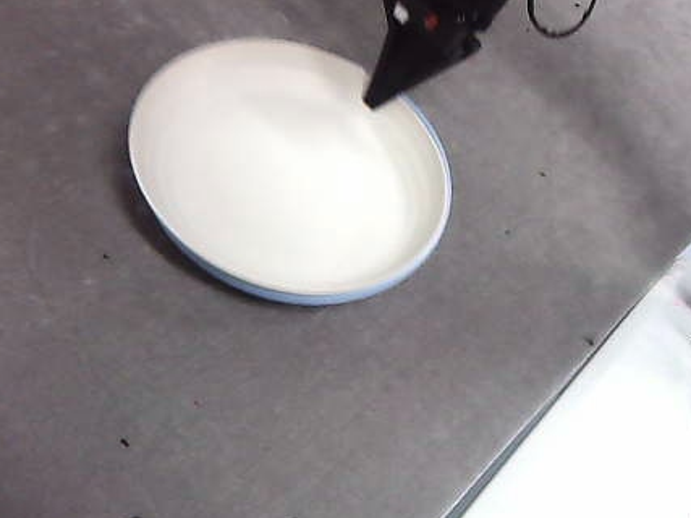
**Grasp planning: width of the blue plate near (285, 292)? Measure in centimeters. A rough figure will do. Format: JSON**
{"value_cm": 22}

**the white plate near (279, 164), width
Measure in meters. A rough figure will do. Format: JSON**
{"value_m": 0.22}

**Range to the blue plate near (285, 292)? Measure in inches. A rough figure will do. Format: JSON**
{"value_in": 18}

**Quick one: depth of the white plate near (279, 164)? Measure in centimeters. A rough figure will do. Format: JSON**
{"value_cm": 52}

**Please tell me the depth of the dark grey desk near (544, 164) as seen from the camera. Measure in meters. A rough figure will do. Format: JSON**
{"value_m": 0.63}

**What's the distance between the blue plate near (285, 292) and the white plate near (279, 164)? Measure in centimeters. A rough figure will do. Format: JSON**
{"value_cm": 11}

